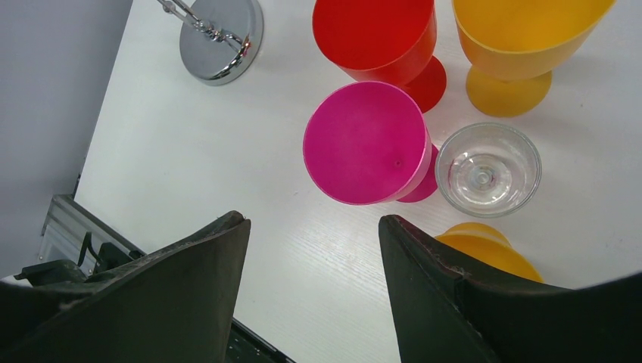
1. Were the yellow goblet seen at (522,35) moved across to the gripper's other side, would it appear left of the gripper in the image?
yes
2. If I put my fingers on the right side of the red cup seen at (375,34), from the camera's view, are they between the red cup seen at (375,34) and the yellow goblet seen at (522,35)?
yes
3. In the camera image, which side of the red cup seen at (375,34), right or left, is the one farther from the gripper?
right
